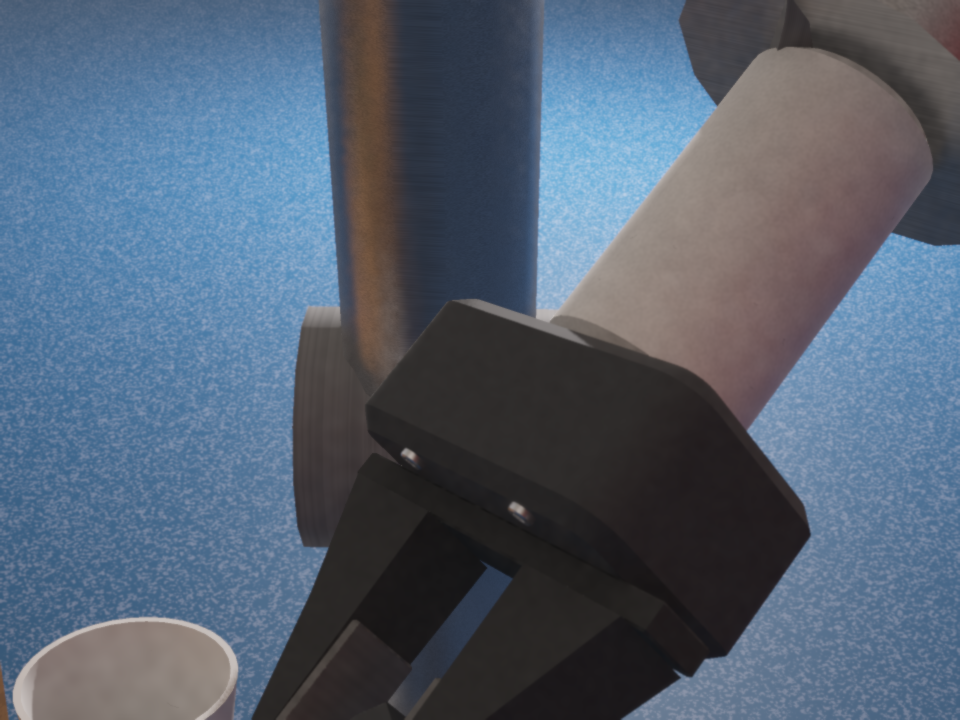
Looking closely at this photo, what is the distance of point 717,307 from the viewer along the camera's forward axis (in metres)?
0.27

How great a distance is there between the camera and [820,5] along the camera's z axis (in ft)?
0.92

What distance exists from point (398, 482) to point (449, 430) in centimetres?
3.3

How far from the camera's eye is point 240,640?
82.3 cm

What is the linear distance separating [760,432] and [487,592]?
443 millimetres

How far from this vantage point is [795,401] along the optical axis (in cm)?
110.2

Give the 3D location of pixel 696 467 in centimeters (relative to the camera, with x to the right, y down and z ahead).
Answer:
(3.5, 1.8, 24.9)

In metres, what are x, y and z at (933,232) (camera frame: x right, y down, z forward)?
(0.096, -0.027, 0.323)

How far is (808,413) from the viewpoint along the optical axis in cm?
108.3

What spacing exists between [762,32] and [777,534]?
0.10m

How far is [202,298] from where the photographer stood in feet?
4.20

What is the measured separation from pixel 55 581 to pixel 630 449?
0.70 m

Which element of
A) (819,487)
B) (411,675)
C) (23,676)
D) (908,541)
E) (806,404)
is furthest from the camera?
(806,404)

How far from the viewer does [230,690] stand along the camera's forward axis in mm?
616

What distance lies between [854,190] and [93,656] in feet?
1.55

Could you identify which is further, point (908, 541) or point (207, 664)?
point (908, 541)

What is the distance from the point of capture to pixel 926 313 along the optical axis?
4.125ft

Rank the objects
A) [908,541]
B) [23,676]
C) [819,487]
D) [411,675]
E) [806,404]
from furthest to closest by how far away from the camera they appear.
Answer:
[806,404], [819,487], [908,541], [411,675], [23,676]

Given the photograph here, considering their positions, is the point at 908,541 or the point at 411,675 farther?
the point at 908,541

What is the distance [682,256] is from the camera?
276mm

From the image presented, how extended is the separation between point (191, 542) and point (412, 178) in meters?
0.44

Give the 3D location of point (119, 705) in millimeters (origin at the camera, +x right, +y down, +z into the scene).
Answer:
(-158, 152, 669)
